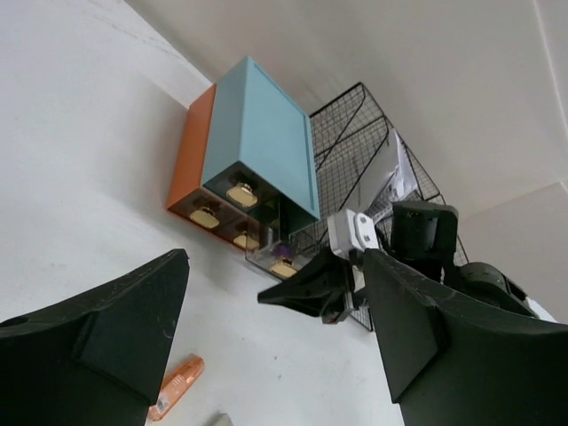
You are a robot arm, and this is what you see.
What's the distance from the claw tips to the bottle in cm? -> Estimated at 29.5 centimeters.
